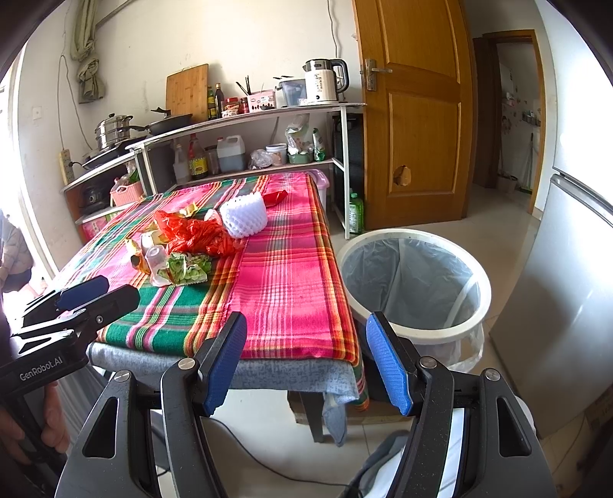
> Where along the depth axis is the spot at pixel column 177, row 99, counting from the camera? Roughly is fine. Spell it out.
One hundred eight centimetres
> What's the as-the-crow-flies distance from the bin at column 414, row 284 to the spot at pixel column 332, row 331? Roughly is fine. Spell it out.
Thirty centimetres
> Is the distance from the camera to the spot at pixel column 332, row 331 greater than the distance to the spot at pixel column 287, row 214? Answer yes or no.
No
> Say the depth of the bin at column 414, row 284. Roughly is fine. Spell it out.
Forty-two centimetres
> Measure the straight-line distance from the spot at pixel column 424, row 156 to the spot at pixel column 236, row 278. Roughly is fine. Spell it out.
One hundred thirty-three centimetres
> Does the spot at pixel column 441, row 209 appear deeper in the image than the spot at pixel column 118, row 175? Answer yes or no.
Yes
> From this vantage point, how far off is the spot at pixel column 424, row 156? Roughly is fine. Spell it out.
One hundred fifteen centimetres
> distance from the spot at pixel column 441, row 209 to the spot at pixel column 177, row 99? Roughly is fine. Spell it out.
One hundred eighty-five centimetres
